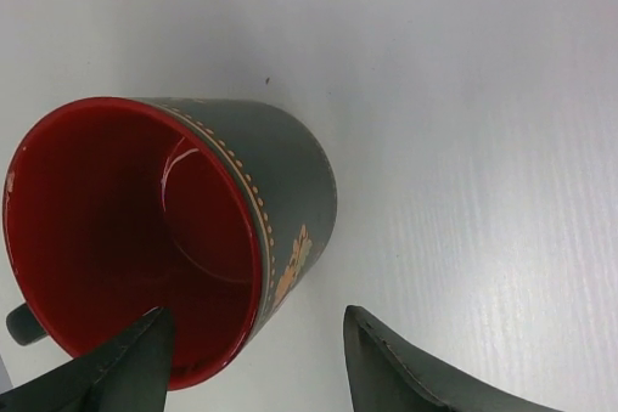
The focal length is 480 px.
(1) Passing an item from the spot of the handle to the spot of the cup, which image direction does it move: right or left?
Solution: right
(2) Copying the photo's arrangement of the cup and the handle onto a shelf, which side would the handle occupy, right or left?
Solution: left
